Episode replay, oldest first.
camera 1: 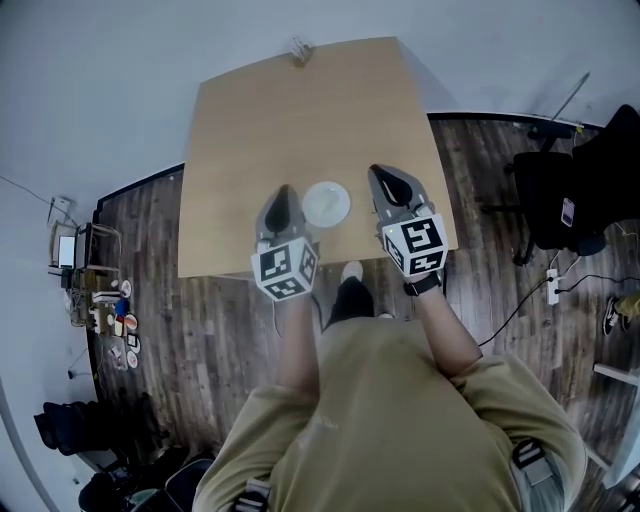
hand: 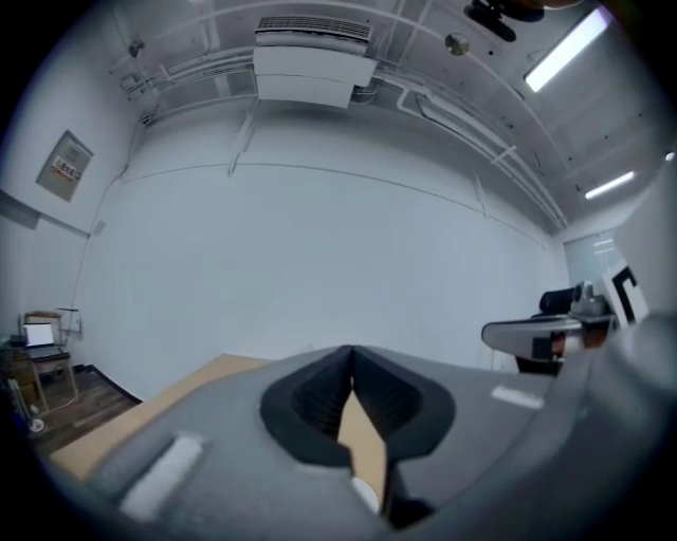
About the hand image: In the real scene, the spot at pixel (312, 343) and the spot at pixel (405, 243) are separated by 0.847 m, point to point.
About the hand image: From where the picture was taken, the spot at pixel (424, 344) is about 0.932 m away.
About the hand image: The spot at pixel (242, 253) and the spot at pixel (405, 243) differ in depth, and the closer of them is the spot at pixel (242, 253).
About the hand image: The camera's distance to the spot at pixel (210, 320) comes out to 0.700 m.
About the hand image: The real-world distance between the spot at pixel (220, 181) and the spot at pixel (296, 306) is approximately 0.956 m.
